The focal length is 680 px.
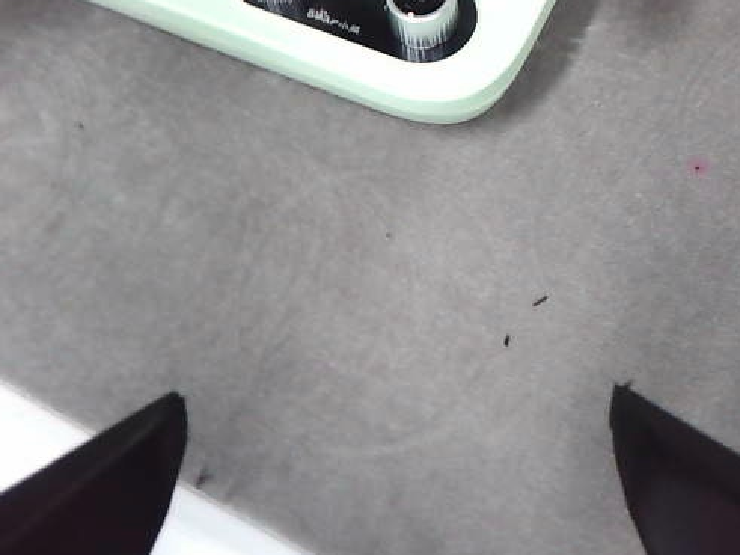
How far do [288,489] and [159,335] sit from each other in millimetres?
106

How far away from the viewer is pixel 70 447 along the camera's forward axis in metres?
0.352

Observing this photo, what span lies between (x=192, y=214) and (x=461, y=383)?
0.175 m

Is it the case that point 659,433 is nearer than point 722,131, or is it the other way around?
point 659,433

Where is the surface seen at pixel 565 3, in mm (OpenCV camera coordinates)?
(112, -157, 381)

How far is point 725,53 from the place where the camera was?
1.170ft

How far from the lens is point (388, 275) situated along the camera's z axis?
1.153 ft

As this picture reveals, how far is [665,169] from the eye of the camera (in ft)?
1.127

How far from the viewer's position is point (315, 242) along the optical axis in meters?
0.364

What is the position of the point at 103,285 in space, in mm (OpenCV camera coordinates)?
(-144, 4, 376)

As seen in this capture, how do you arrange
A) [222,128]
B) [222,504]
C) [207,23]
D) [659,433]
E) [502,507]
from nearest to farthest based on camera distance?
[659,433] < [502,507] < [222,504] < [207,23] < [222,128]

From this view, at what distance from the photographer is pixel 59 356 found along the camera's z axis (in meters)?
0.368

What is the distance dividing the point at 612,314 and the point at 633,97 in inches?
4.79

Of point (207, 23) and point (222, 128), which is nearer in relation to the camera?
point (207, 23)

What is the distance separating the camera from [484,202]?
1.163 ft

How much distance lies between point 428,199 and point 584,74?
11.2 centimetres

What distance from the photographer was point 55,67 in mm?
426

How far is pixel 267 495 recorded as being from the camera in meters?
0.329

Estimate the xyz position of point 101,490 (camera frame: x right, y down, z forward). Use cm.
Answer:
(-3.6, 2.9, 9.6)

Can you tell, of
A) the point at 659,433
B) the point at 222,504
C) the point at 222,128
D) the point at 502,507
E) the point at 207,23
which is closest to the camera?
the point at 659,433

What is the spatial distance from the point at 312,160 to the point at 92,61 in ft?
0.527

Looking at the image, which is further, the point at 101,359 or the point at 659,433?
the point at 101,359

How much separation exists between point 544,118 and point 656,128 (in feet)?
0.190
